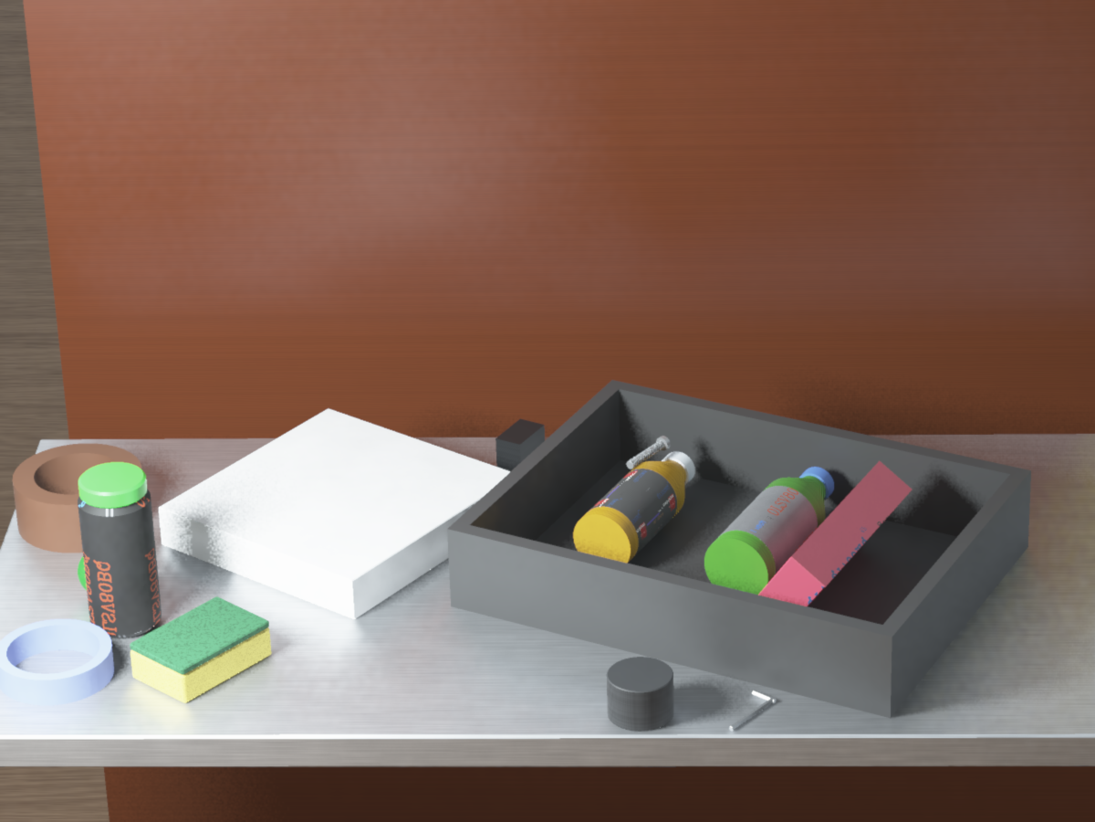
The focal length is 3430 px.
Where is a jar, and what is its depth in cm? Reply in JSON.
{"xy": [119, 549], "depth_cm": 281.4}
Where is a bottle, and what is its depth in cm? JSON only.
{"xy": [769, 532], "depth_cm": 286.5}
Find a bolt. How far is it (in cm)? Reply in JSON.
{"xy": [650, 451], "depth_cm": 299.8}
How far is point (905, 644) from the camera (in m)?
2.715
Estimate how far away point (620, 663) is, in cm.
273.0
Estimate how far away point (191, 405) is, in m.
3.351
